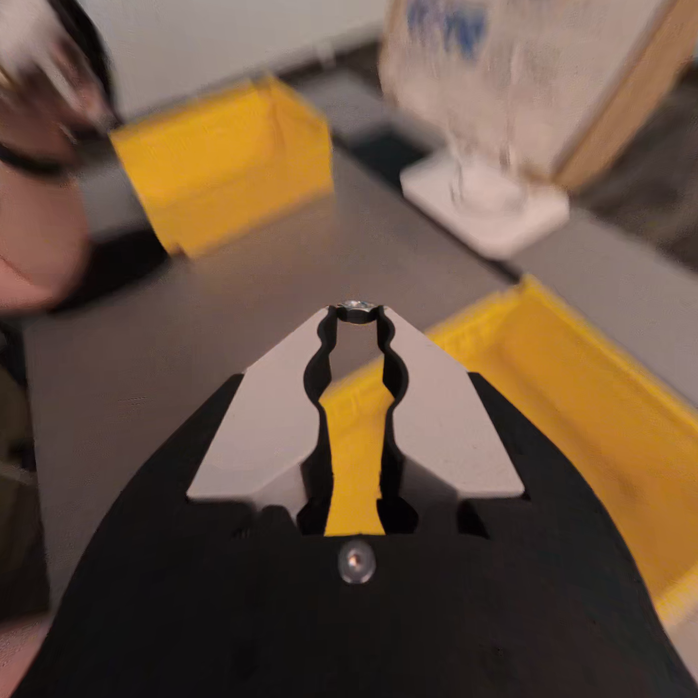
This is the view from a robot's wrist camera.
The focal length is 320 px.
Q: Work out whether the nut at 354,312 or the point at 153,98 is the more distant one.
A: the point at 153,98
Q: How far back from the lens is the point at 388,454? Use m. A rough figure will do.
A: 0.08 m
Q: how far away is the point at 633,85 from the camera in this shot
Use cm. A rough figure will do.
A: 23 cm
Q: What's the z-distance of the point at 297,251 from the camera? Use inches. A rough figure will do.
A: 19 in
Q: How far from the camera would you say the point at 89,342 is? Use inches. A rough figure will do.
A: 18 in
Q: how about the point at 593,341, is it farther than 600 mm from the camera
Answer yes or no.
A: no
